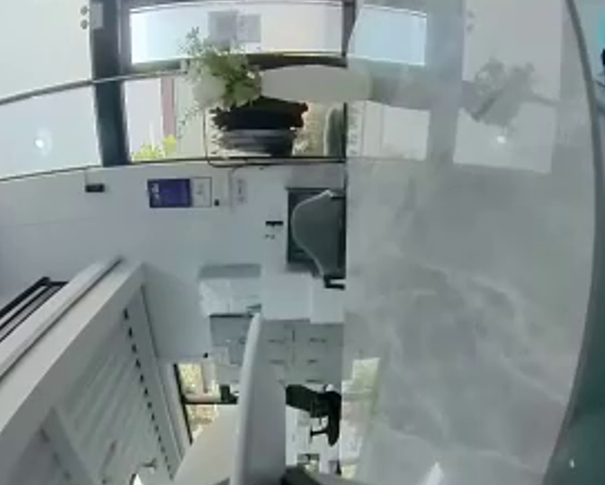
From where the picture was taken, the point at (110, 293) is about 2.7 m away.
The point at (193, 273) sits 3.6 m from the camera.
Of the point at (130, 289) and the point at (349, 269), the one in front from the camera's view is the point at (349, 269).
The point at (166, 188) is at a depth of 3.3 m.
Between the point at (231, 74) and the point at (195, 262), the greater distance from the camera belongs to the point at (195, 262).
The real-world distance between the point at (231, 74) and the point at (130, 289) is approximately 3.1 m.
